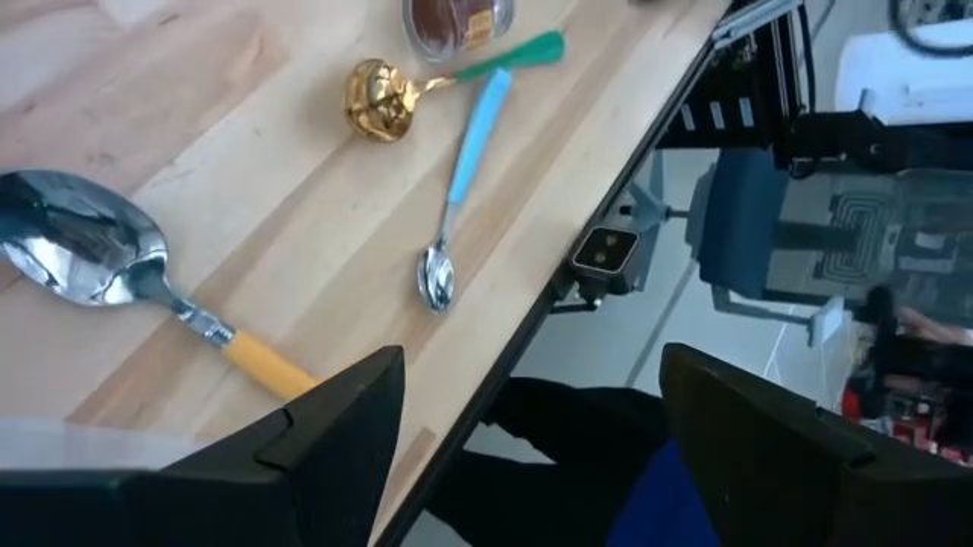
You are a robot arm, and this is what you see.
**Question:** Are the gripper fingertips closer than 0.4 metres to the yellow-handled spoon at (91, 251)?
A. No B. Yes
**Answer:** B

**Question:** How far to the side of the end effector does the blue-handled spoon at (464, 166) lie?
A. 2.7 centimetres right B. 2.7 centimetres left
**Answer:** B

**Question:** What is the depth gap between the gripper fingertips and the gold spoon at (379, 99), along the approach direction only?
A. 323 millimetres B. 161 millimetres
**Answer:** B

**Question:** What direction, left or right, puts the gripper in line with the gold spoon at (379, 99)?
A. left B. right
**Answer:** A

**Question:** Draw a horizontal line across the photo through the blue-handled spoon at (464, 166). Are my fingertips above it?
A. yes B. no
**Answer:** B

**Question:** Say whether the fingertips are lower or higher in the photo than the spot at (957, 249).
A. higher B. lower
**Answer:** B

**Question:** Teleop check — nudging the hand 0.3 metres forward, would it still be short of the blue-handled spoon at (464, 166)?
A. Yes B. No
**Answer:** B

